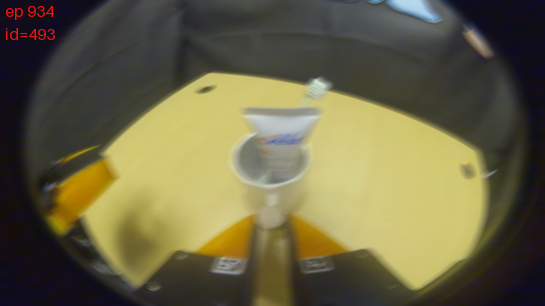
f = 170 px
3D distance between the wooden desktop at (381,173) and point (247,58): 589 mm.
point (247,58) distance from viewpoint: 509 mm.
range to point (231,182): 314 mm.
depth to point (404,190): 258 mm.
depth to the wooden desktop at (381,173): 290 mm.
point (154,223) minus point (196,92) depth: -289 mm.
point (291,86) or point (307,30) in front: Point (307,30).
